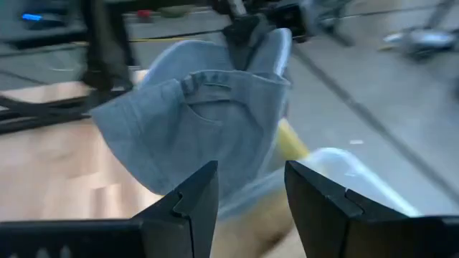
Prompt: Where's the denim shorts at (191, 122) relative to the claw, left or right?
Response: Left for the denim shorts at (191, 122).

Prompt: Forward distance along the gripper's pointing direction, fingertips to the denim shorts at (191, 122) in cm?
Response: 15.0 centimeters along the approach axis.

